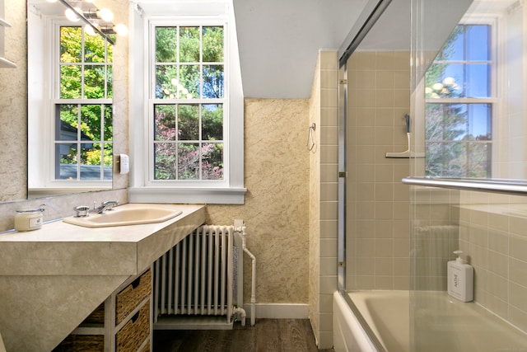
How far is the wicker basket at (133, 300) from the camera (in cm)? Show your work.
Edges: (149, 268), (116, 324)
Actual span ≈ 29.4 cm
Apparent span = √((149 − 116)² + (324 − 268)²) = 65 px
Focal length ≈ 280 px
Depth = focal length × actual span ÷ apparent span = 280 × 29.4 ÷ 65 = 126.6 cm
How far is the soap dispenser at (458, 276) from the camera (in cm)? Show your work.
Edges: (460, 250), (460, 300)
Actual span ≈ 22.9 cm
Apparent span = 300 − 250 = 50 px
Depth = focal length × actual span ÷ apparent span = 280 × 22.9 ÷ 50 = 128.2 cm
